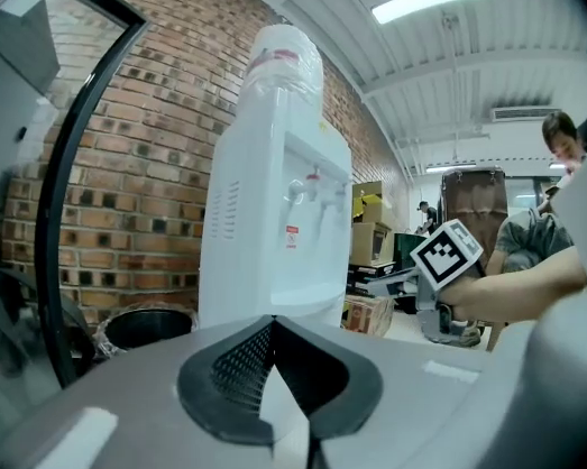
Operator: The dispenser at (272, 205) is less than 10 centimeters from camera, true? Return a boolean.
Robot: False
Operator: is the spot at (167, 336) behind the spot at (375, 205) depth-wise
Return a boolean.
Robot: False
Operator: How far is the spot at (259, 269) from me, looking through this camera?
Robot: Looks like 24.3 centimeters.
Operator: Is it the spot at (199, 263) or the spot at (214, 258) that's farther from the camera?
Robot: The spot at (199, 263), I'd say.
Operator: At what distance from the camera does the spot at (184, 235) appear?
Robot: 49.7 centimeters from the camera.
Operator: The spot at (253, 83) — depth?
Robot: Around 33.6 centimeters.
